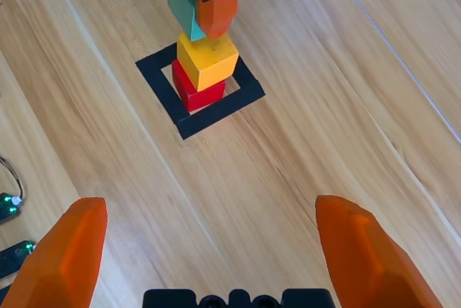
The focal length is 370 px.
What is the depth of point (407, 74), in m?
0.405
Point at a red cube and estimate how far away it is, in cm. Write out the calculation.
Pixel: (194, 100)
Opposite edges: (173, 82), (218, 100)
Apparent span = √((218 − 173)² + (100 − 82)²) = 48 px
Physical span ≈ 4.9 cm
Depth = focal length × physical span / apparent span = 370 × 4.9 / 48 = 37.8 cm
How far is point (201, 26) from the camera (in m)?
0.263
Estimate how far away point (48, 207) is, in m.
0.364
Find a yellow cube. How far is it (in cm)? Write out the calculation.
Pixel: (209, 59)
Opposite edges: (184, 68), (230, 40)
Apparent span = √((230 − 184)² + (68 − 40)²) = 54 px
Physical span ≈ 4.7 cm
Depth = focal length × physical span / apparent span = 370 × 4.7 / 54 = 32.2 cm
